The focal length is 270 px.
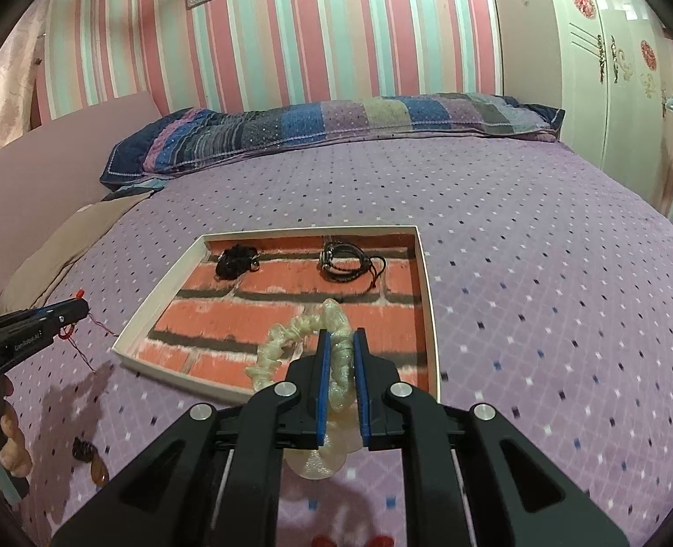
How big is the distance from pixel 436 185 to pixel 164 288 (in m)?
0.53

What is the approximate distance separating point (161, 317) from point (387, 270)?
0.997 feet

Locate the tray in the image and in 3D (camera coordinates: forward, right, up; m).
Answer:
(427, 299), at (0.248, 0.086, -0.024)

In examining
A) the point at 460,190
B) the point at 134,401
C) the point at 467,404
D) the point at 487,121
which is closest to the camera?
the point at 467,404

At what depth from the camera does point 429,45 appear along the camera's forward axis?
111.2 centimetres

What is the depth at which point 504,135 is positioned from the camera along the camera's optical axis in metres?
0.90

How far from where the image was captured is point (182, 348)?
0.867 feet

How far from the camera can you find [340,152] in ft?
2.65

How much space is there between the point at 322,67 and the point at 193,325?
1.58 meters

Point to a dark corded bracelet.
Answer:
(348, 261)

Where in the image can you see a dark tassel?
[88, 457]

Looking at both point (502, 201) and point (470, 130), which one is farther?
point (470, 130)

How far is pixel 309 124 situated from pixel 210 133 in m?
0.45

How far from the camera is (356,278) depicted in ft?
1.07

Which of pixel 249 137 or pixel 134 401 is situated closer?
pixel 134 401

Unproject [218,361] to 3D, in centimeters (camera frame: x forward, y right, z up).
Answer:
(25.0, -12.0, -9.0)

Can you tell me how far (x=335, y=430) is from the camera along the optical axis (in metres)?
0.11

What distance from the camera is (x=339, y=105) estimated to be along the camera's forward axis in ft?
3.07

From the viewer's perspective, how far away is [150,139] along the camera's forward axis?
1.02 meters

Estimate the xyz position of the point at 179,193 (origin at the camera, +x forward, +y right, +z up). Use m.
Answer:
(0.727, -0.494, 0.249)
